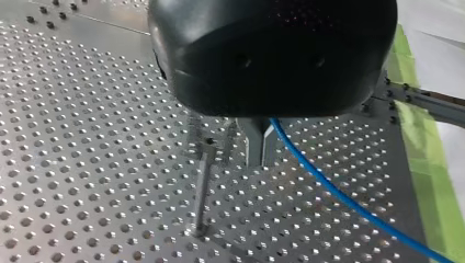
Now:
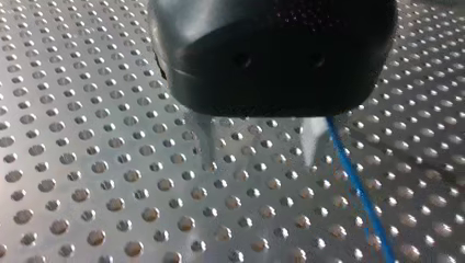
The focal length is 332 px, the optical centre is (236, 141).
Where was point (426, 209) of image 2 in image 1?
out of view
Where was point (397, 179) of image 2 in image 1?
out of view
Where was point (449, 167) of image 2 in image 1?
out of view
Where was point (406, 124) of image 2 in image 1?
[307, 256]
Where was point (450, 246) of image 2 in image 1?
out of view
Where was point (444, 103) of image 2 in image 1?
[342, 231]
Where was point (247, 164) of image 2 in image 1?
out of view
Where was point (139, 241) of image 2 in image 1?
out of view
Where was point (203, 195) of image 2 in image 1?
out of view
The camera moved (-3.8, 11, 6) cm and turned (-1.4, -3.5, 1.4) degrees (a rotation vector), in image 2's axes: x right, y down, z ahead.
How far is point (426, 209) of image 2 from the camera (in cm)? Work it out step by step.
Same point in image 1: out of view, so can't triangulate
Depth ≈ 20.1 cm
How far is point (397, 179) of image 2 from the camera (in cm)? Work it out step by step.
Same point in image 1: out of view, so can't triangulate
Depth ≈ 21.3 cm
